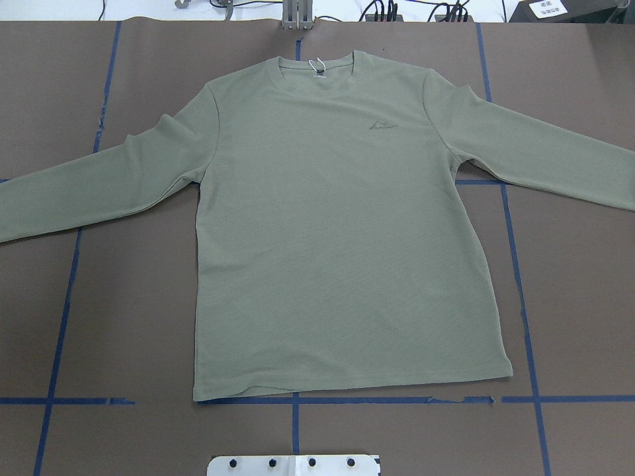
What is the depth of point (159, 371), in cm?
77.1
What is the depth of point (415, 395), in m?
0.764
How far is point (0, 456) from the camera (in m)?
0.721
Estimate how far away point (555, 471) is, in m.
0.730
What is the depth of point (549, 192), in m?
0.893
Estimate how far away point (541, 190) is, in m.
0.895
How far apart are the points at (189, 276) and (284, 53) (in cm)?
53.1
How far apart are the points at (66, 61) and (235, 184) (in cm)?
47.8
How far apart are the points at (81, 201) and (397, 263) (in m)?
0.605
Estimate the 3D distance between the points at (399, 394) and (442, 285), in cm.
20.4
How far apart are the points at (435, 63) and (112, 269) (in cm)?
79.0
